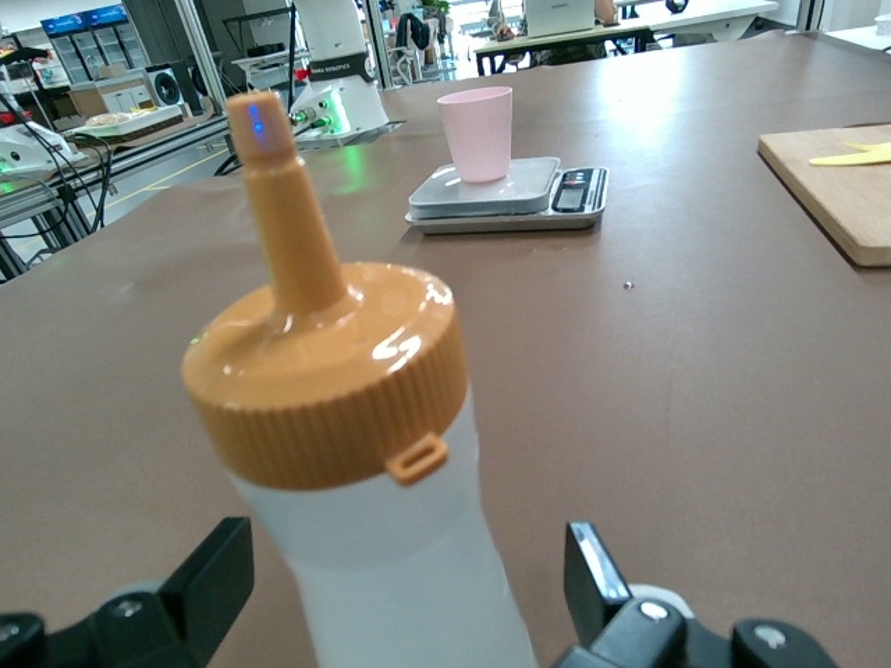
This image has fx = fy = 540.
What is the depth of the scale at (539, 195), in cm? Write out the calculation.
Physical size ≈ 20.3 cm
Edges: (409, 198), (606, 192)
Size in pixels = √((606 - 409)² + (198 - 192)²) = 197 px
Depth = focal length × physical size / size in pixels = 540 × 20.3 / 197 = 55.6 cm
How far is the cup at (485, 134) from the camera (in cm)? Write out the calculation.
Physical size ≈ 6.3 cm
Edges: (447, 139), (509, 132)
Size in pixels = √((509 - 447)² + (139 - 132)²) = 62 px
Depth = focal length × physical size / size in pixels = 540 × 6.3 / 62 = 54.9 cm
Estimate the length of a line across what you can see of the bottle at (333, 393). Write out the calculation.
Physical size ≈ 4.7 cm
Edges: (204, 423), (466, 363)
Size in pixels = √((466 - 204)² + (423 - 363)²) = 269 px
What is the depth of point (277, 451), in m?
0.09
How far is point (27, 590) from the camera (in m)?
0.25
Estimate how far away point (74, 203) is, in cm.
140.2
